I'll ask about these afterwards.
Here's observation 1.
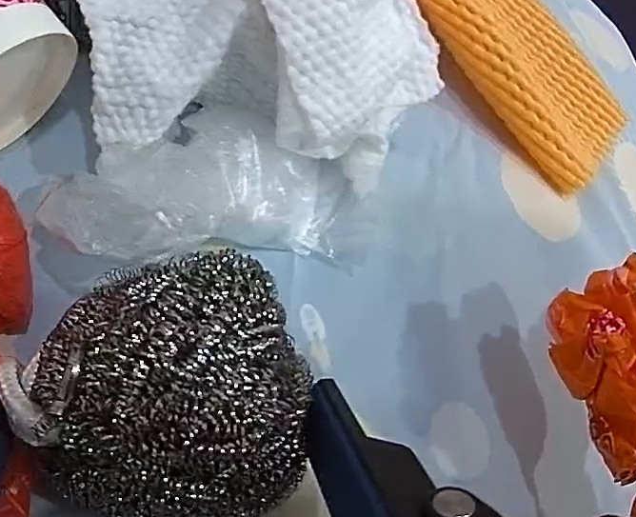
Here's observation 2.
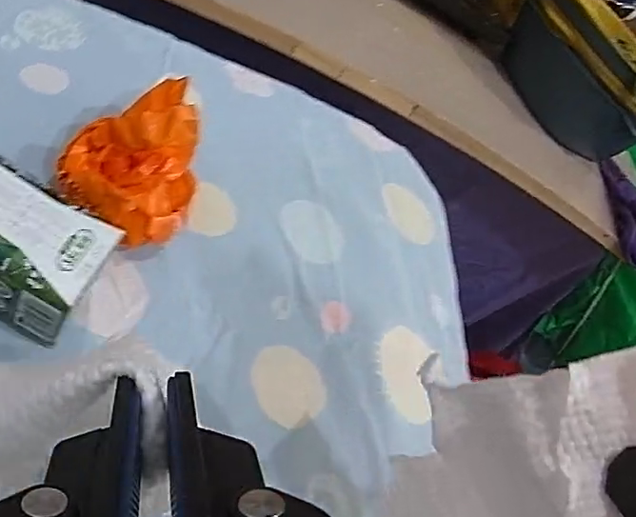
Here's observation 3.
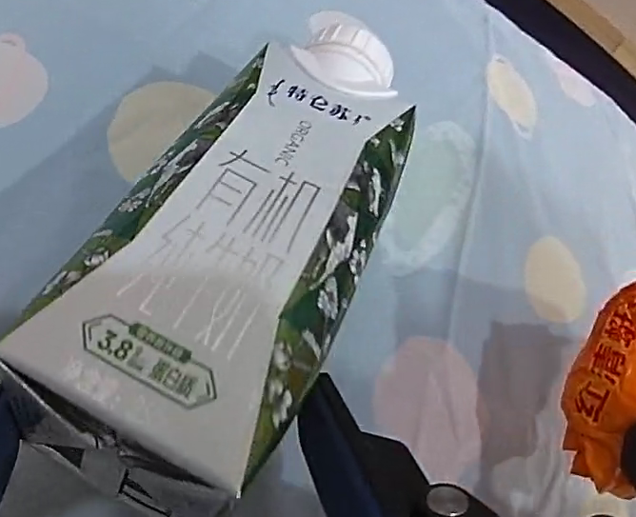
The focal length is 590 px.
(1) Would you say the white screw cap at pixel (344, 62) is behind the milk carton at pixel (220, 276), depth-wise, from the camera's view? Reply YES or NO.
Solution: YES
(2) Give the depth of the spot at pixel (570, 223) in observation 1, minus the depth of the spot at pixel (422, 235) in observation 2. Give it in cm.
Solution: -20.6 centimetres
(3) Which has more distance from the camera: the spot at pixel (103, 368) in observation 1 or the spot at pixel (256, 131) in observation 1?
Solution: The spot at pixel (256, 131) in observation 1
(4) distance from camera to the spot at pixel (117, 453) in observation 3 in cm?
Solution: 8.9 centimetres
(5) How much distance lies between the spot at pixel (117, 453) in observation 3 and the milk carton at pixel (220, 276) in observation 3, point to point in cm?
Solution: 3.5 centimetres
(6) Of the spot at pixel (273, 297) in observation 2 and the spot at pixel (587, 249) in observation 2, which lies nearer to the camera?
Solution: The spot at pixel (273, 297) in observation 2
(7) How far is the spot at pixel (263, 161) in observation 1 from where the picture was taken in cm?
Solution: 16.4 centimetres
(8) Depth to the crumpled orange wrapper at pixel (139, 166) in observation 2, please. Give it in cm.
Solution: 26.5 centimetres
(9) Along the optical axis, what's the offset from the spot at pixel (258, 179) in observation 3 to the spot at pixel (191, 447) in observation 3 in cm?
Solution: -3.4 centimetres
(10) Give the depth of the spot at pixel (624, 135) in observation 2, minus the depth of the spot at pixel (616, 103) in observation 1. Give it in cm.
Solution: 36.0 centimetres
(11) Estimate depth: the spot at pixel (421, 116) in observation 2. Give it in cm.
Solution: 49.7 centimetres
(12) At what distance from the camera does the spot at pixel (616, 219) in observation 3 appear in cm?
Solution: 27.0 centimetres
